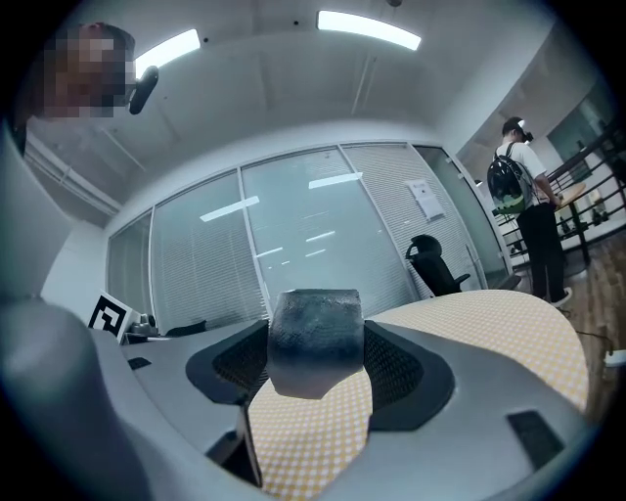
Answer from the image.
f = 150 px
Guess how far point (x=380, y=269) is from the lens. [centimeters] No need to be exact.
107 centimeters

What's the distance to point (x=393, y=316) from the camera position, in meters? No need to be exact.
0.69 meters

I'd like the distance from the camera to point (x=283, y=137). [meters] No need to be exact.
1.40 meters

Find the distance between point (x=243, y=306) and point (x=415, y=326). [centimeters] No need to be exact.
102 centimeters

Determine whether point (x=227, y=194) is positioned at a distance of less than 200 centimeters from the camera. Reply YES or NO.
YES

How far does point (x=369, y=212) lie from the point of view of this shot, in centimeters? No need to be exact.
120 centimeters

